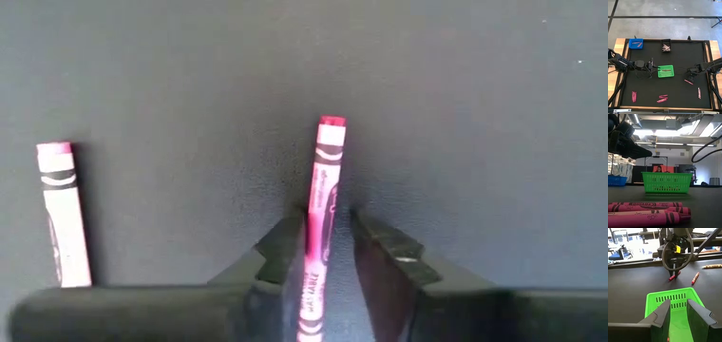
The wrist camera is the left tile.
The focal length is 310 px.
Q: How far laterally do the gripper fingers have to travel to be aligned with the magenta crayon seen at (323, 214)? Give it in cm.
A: Left by 0.5 cm
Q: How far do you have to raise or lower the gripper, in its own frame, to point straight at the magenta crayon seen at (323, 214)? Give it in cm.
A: Up by 1.2 cm
